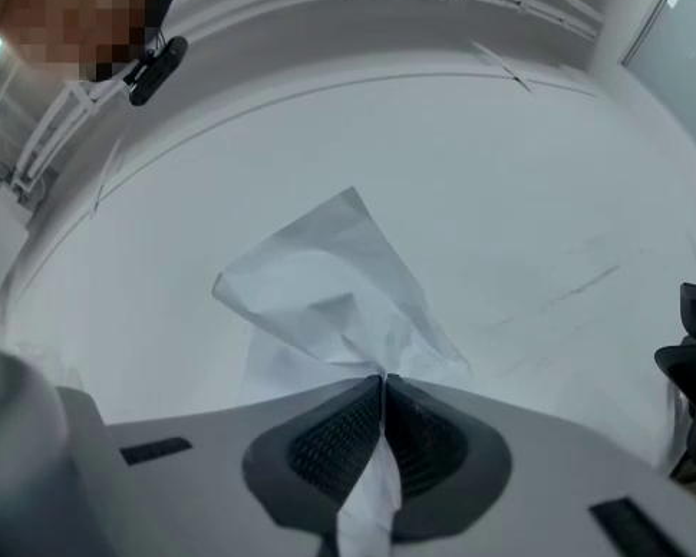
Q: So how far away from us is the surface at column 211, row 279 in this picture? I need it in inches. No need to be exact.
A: 23
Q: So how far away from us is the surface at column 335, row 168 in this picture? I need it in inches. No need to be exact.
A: 24
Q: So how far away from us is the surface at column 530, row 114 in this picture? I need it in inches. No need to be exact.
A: 23
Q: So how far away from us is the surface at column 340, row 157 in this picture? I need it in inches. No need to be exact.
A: 25
